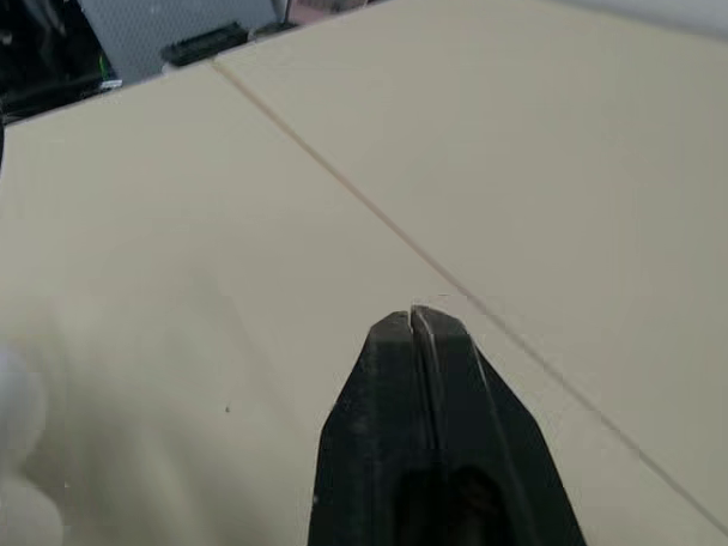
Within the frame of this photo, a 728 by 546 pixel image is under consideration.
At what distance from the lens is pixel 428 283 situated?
0.266 metres

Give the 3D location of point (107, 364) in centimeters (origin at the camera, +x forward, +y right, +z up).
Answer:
(24.9, -13.6, -4.9)

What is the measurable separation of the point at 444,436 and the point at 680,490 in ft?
0.555

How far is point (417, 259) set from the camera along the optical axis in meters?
0.281

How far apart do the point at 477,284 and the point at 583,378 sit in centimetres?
7.5

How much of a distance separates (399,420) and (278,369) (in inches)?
7.04

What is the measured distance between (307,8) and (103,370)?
3.084 feet

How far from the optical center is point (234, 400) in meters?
0.223

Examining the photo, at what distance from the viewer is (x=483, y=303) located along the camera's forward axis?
0.820 feet

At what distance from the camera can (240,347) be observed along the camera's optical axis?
0.246 metres

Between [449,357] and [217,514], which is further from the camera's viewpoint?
[217,514]

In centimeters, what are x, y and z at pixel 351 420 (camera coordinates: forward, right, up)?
(6.4, -0.2, -2.0)

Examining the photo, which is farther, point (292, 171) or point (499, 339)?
point (292, 171)

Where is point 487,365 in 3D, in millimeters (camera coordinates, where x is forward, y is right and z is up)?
(74, 20, -15)

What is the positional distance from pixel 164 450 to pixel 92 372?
72mm

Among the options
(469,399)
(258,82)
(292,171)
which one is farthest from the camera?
(258,82)

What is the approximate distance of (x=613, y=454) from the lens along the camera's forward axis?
186 mm

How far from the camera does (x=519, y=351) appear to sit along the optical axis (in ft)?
0.741

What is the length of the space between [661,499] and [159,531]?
0.629 ft

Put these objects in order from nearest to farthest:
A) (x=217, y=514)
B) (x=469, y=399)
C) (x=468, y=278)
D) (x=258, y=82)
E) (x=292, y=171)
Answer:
(x=469, y=399), (x=217, y=514), (x=468, y=278), (x=292, y=171), (x=258, y=82)

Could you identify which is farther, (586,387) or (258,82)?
(258,82)

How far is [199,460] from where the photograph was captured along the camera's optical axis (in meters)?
0.201

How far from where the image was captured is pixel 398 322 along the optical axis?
83mm
